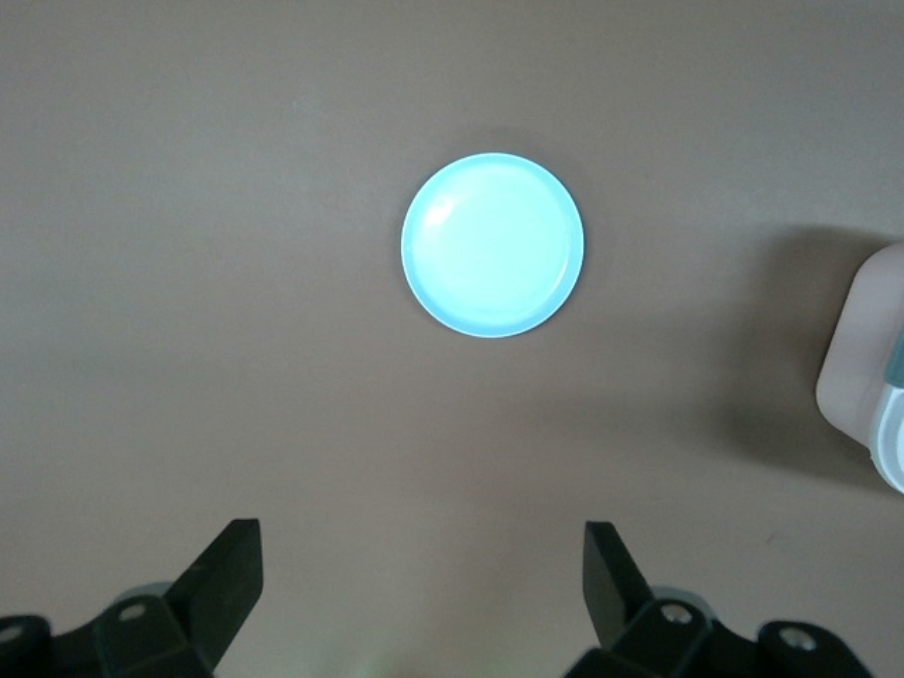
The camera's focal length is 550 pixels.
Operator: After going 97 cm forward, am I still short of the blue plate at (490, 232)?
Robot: no
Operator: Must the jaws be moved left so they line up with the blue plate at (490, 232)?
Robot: no
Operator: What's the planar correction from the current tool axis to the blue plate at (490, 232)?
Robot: right by 4.5 cm and up by 14.3 cm
